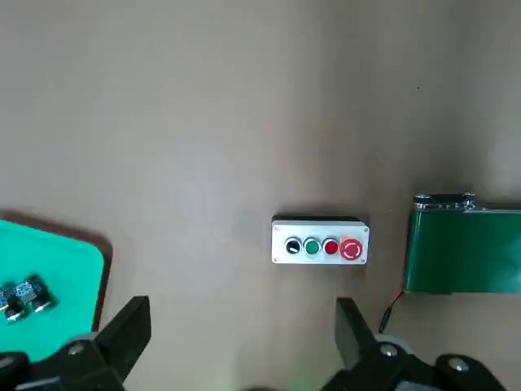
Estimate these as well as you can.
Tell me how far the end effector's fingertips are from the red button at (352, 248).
I estimate 420 mm.
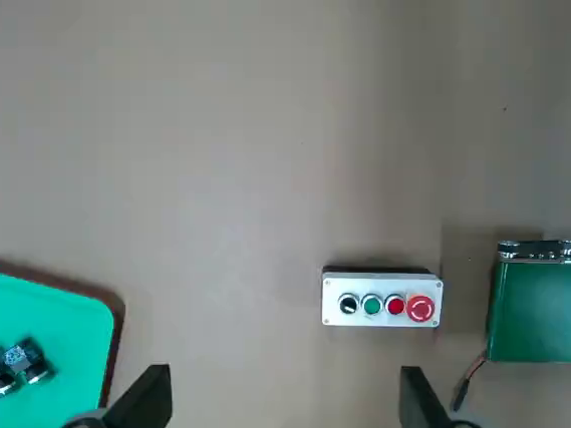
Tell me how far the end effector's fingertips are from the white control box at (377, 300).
I estimate 406 mm.
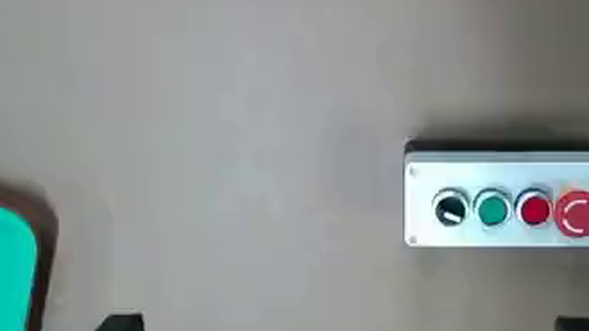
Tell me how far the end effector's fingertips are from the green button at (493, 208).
I estimate 404 mm.
